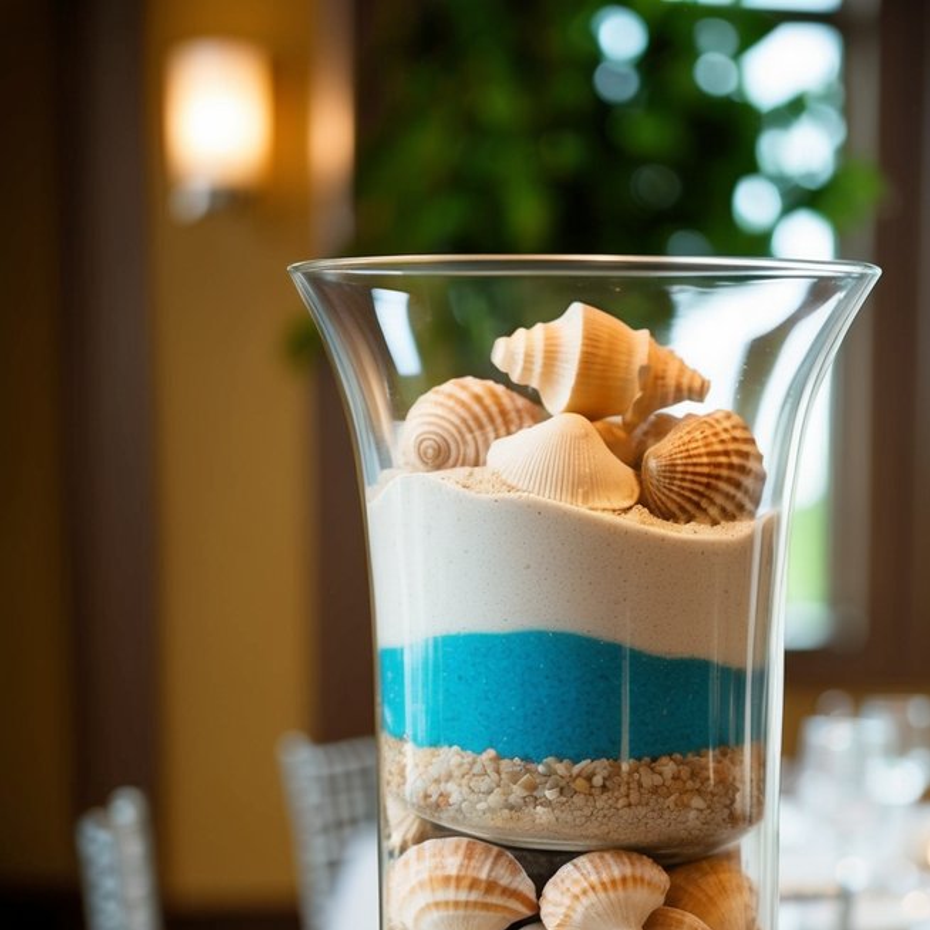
From the lens, the surface at x=744, y=396 is about 111 centimeters away.
The tall glass hurricane vase at x=575, y=890 and the conch shell at x=596, y=367 are 18 centimeters apart.
From where the picture was taken, the conch shell at x=596, y=367 is about 109 centimeters away.
The distance from the camera to the tall glass hurricane vase at x=575, y=890 is 108 centimeters.
